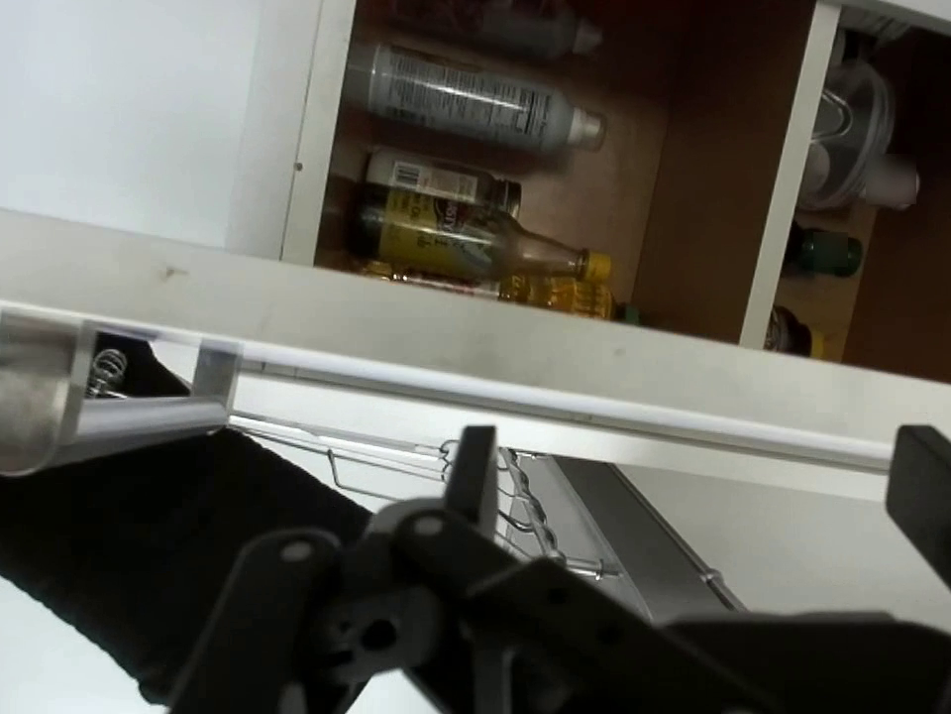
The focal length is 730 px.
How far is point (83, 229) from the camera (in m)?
0.144
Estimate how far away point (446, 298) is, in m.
0.158
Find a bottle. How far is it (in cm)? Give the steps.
Location: (421, 90)
Opposite edges: (466, 136), (482, 70)
Apparent span = √((482 − 466)² + (136 − 70)²) = 68 px
Actual span ≈ 5.1 cm
Distance from the camera = focal length × actual span ÷ apparent span = 730 × 5.1 ÷ 68 = 54.7 cm
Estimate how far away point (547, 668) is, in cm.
8.4
